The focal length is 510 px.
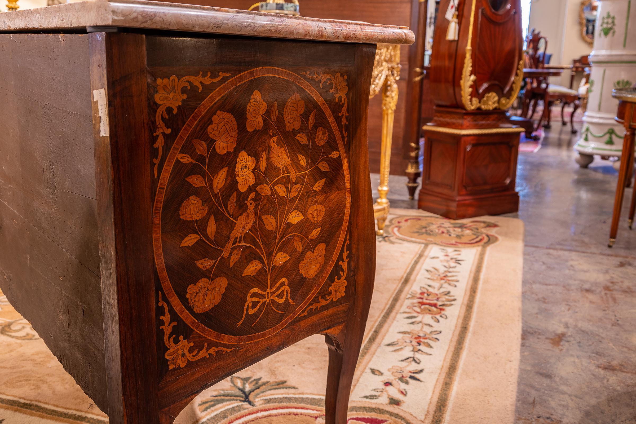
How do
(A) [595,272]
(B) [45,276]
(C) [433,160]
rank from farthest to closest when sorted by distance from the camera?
1. (C) [433,160]
2. (A) [595,272]
3. (B) [45,276]

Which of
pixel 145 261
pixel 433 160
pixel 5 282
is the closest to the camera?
pixel 145 261

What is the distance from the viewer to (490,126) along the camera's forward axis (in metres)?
3.43

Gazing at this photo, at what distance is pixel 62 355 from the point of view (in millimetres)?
917

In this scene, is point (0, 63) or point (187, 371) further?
point (0, 63)

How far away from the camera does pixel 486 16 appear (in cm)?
320

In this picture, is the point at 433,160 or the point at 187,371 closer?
the point at 187,371

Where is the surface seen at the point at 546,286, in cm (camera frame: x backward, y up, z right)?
(-240, -35, 107)

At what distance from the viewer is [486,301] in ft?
7.23

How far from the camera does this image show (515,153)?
3.57 metres

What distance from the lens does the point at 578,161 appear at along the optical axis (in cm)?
542

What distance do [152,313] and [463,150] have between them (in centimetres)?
291

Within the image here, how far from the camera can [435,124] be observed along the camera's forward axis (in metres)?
3.53

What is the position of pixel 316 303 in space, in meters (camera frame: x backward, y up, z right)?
(-1.01, -0.18, 0.00)

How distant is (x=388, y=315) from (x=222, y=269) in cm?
136

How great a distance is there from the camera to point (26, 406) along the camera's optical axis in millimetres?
1429

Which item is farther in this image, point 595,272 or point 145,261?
point 595,272

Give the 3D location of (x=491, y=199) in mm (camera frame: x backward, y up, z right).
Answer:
(-3543, 83, 1198)

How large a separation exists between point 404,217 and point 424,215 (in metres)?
0.17

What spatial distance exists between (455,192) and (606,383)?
6.25 feet

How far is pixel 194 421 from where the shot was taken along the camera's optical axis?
4.54 ft

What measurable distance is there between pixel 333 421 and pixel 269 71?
2.77ft

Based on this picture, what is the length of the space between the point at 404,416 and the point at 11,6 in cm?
172
